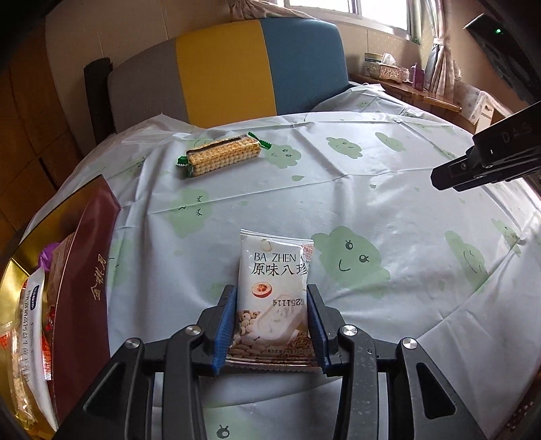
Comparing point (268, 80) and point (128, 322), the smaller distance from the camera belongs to point (128, 322).
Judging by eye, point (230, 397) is 84 mm from the camera.
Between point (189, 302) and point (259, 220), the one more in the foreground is point (189, 302).
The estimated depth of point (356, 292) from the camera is 121 mm.
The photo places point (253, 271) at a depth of 120 mm.
